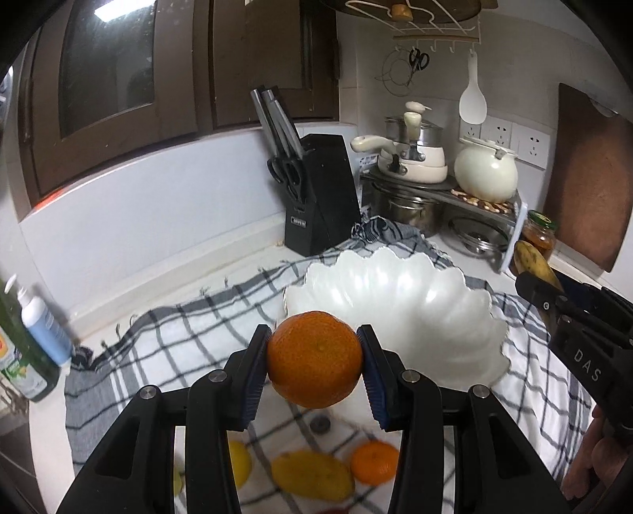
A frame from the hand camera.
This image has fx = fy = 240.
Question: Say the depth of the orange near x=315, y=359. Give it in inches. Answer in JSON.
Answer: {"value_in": 3.5}

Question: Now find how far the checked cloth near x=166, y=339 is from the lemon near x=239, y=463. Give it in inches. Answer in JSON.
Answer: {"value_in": 9.1}

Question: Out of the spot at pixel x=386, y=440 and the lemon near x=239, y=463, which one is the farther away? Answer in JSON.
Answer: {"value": "spot at pixel x=386, y=440"}

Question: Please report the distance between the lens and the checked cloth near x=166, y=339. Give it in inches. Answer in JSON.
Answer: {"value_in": 12.3}

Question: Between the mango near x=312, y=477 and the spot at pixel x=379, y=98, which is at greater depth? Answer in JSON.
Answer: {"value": "spot at pixel x=379, y=98"}

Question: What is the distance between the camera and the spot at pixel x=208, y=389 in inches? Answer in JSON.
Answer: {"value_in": 2.5}

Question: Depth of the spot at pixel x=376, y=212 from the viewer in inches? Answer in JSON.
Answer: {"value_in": 22.3}

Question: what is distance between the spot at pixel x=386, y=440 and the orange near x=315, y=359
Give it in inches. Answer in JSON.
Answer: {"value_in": 7.6}

